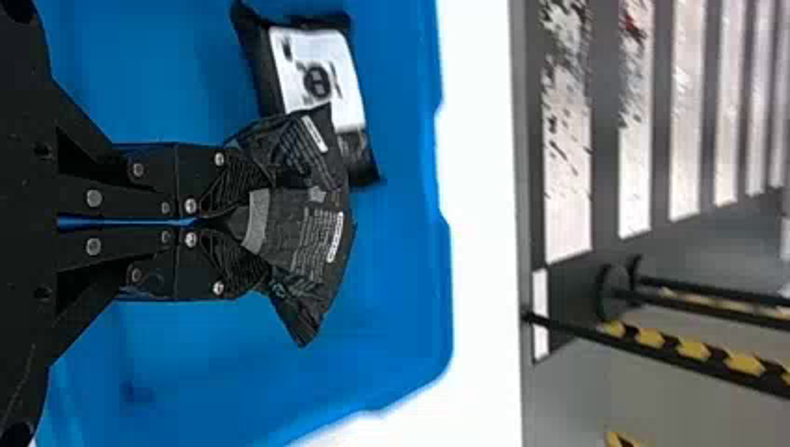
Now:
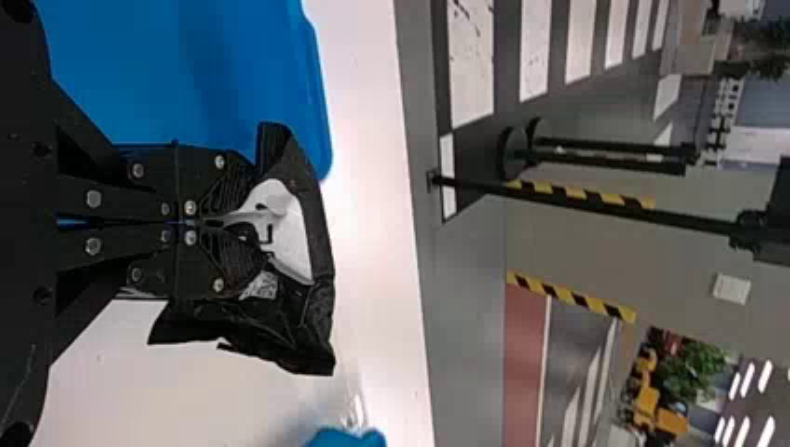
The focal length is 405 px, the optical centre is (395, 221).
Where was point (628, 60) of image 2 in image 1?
[743, 197]
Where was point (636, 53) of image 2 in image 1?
[751, 189]
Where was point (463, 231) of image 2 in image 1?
[555, 377]
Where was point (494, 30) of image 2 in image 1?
[592, 169]
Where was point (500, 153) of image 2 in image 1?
[598, 293]
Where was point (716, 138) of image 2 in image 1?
out of view
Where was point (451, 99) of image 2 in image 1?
[546, 233]
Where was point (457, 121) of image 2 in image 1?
[552, 256]
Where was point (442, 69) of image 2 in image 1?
[538, 206]
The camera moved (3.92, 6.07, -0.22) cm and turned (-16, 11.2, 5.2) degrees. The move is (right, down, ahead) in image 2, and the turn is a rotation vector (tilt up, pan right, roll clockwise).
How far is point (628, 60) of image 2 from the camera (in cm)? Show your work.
Same point in image 1: (743, 197)
Lens distortion: small
Without the rotation = (743, 197) rotated by (16, -11.2, -5.2) degrees = (632, 63)
Shift in x = 632 − 628 = 4 px, too small to triangulate
Depth ≈ 406.8 cm
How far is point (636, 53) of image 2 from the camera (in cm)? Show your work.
Same point in image 1: (751, 189)
Lens distortion: small
Without the rotation = (751, 189) rotated by (16, -11.2, -5.2) degrees = (639, 55)
Shift in x = 639 − 636 = 3 px, too small to triangulate
Depth ≈ 425.5 cm
